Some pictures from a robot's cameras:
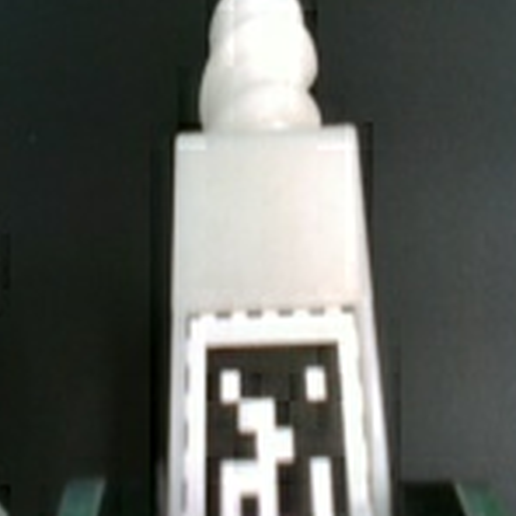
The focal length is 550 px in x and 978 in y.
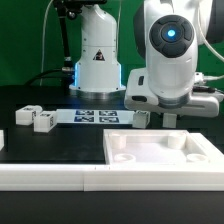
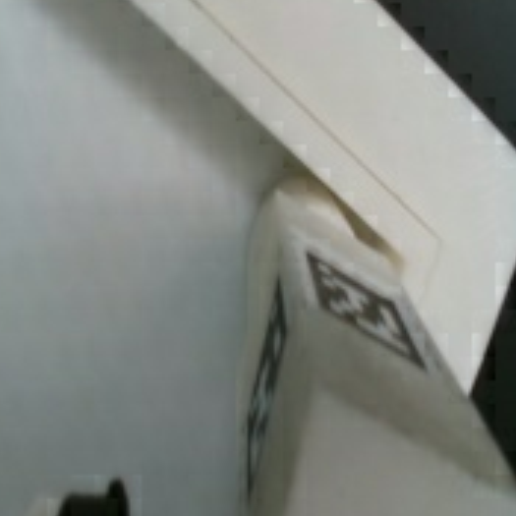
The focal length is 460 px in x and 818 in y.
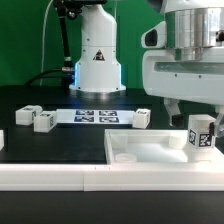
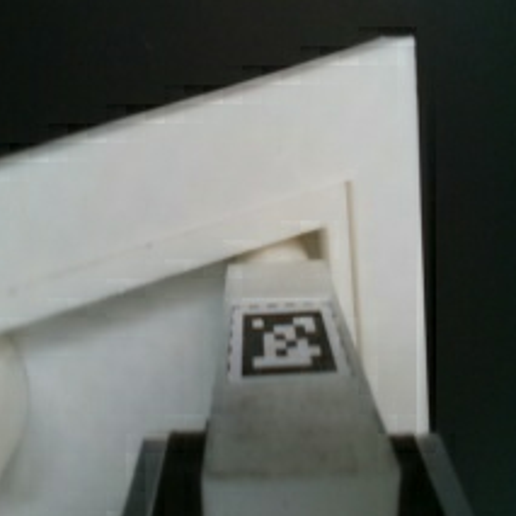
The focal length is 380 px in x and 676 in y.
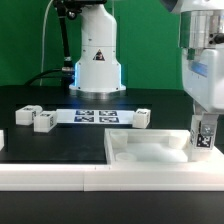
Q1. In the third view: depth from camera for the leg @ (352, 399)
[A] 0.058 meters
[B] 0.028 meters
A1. A

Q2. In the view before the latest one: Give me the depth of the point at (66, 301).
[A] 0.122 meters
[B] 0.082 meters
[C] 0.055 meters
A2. A

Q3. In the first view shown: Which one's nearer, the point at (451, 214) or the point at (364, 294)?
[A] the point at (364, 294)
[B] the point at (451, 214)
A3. A

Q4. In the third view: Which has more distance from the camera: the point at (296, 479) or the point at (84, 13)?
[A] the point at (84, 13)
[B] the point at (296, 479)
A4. A

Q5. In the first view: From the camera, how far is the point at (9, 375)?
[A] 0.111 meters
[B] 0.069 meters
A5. A

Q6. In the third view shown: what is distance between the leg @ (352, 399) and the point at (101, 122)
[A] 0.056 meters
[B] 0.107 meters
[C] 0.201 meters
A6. B

